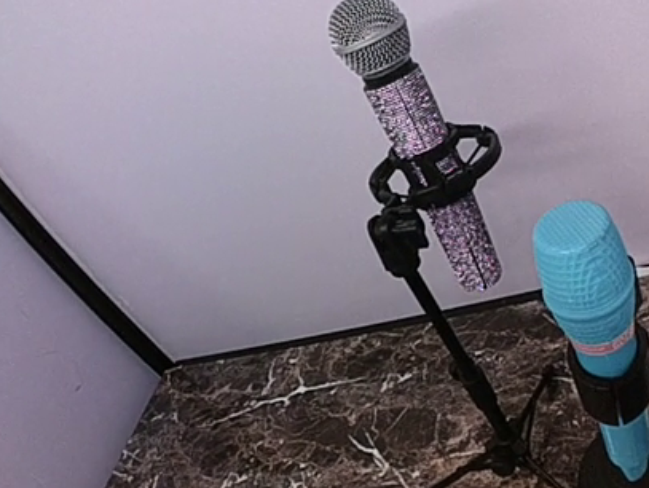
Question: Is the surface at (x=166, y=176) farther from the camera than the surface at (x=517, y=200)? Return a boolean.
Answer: True

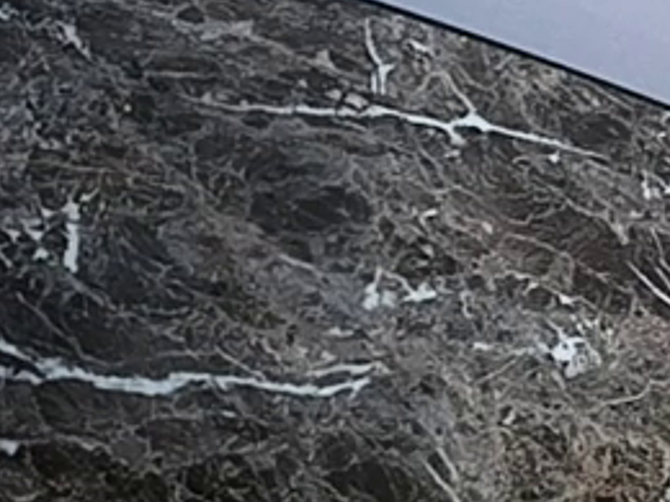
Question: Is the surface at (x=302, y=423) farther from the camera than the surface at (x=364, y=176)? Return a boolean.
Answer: False

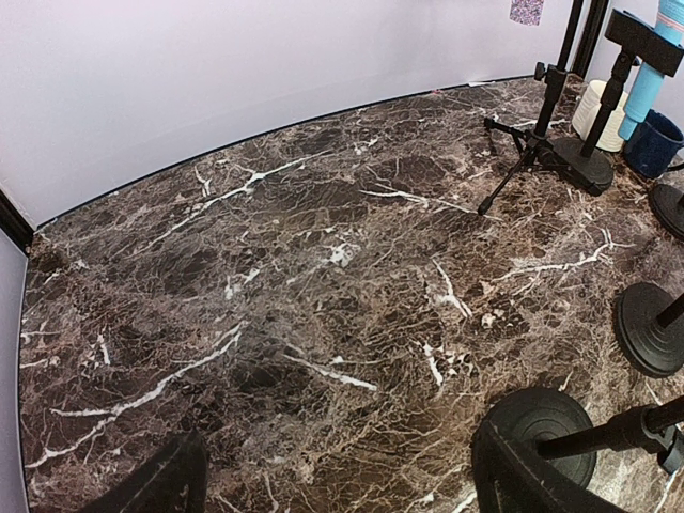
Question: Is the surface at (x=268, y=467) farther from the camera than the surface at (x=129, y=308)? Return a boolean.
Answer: False

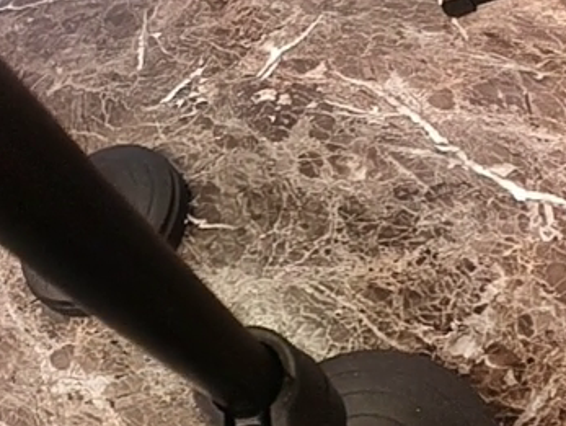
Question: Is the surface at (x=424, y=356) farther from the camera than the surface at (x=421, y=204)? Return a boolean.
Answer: False

